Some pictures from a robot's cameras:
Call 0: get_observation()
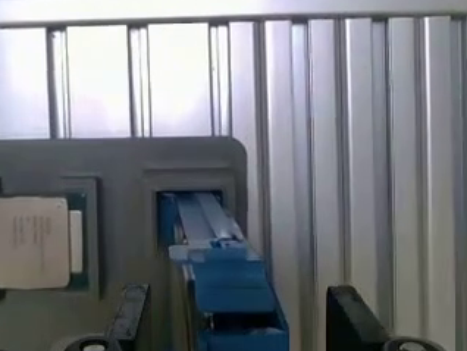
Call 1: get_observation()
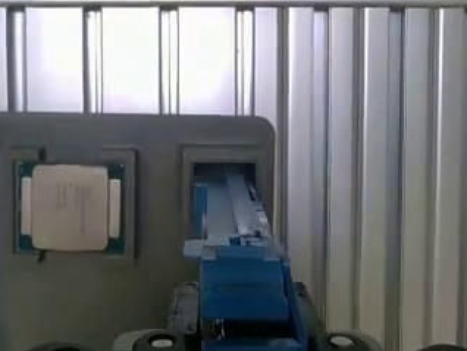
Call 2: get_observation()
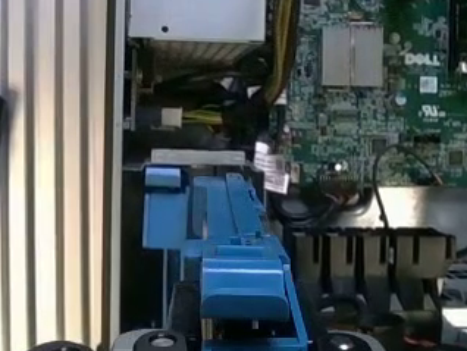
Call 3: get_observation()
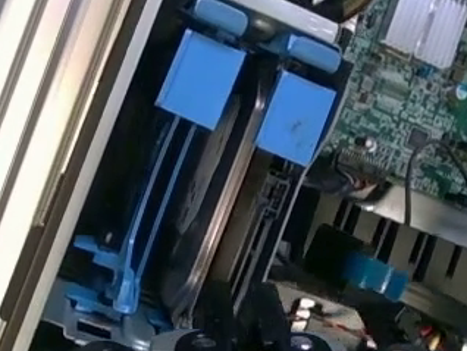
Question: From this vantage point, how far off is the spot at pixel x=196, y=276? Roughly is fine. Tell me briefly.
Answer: I'd estimate 197 mm.

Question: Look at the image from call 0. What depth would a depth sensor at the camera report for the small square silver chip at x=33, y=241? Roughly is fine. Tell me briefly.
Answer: The camera is 257 mm from the small square silver chip at x=33, y=241.

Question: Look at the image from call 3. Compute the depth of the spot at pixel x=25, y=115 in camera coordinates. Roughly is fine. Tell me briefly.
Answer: It's about 323 mm away.

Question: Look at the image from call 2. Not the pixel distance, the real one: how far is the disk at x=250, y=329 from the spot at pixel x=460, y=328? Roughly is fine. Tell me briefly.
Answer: The distance is about 275 mm.

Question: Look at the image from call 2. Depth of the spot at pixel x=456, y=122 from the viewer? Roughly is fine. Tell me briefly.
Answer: I'd say 435 mm.

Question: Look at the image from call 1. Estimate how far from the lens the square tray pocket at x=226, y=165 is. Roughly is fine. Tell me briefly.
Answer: About 272 mm.

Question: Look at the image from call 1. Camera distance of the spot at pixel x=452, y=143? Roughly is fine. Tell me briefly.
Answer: It's 314 mm away.

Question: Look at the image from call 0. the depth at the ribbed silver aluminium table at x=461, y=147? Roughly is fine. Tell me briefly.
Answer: About 295 mm.

